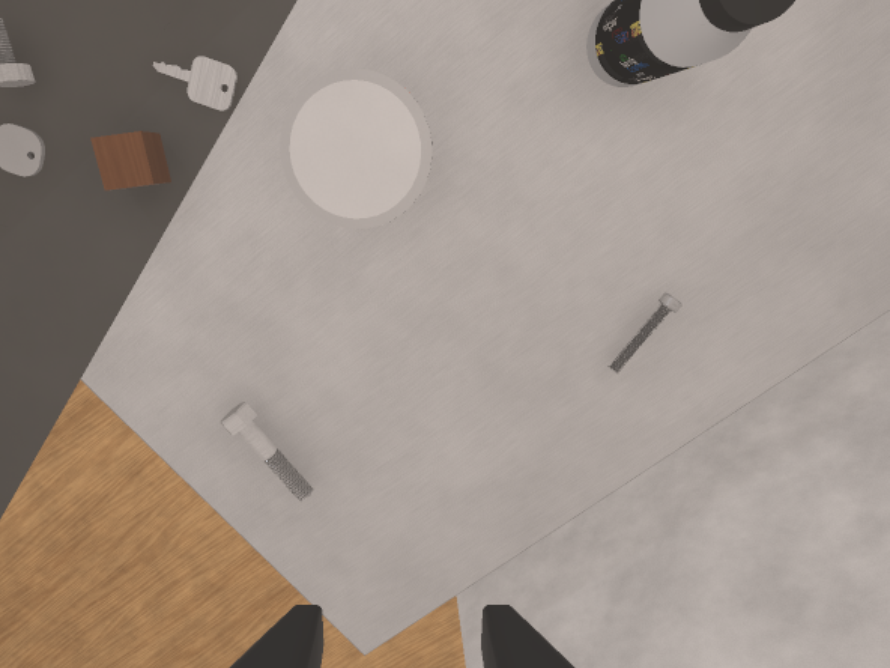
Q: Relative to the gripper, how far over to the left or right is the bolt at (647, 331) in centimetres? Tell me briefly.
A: Maybe 14.4 cm right.
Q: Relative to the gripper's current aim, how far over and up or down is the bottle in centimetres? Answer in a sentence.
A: That's 10.4 cm right and 13.6 cm up.
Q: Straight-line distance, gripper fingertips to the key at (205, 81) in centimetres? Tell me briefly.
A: About 30.1 cm.
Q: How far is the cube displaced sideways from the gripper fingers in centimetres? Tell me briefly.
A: Just about 13.8 cm left.
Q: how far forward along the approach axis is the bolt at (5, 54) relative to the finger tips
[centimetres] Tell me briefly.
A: Something like 24.0 cm.
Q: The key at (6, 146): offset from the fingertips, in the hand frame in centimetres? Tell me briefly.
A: Estimate: 21.3 cm left, 9.7 cm up and 25.0 cm forward.
